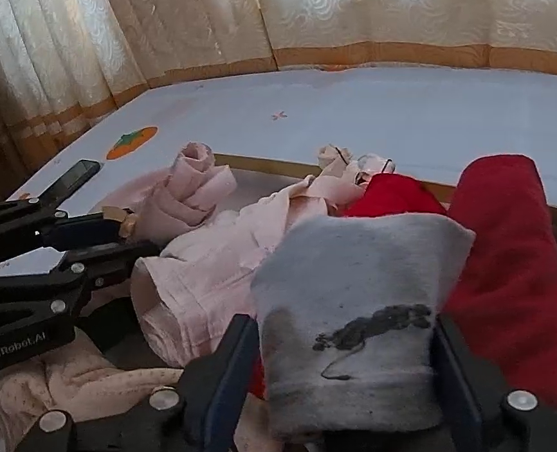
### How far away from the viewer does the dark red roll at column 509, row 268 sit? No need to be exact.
14 cm from the camera.

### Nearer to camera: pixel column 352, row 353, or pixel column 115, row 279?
Pixel column 352, row 353 is in front.

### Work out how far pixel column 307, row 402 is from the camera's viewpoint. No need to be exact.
About 10 cm.

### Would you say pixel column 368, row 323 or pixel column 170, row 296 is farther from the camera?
Probably pixel column 170, row 296.

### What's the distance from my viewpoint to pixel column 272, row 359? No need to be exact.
Looks like 11 cm.

